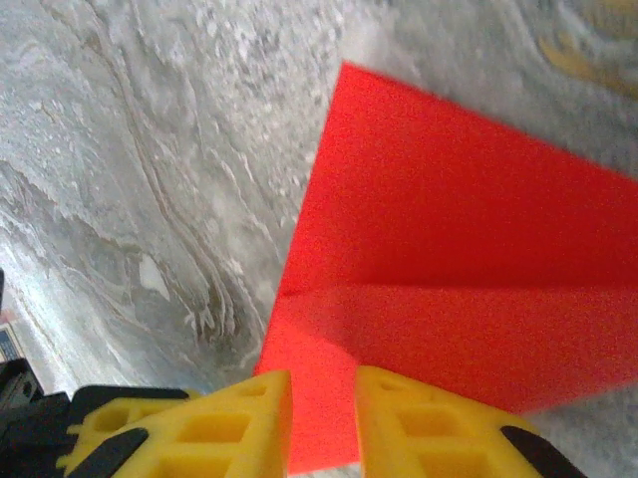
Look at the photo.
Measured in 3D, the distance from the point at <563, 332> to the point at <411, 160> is 0.038 metres.
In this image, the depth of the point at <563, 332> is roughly 0.061 metres.
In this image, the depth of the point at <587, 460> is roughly 0.076 metres.
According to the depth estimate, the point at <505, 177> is 0.064 metres from the camera.
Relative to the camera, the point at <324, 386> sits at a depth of 0.098 metres.
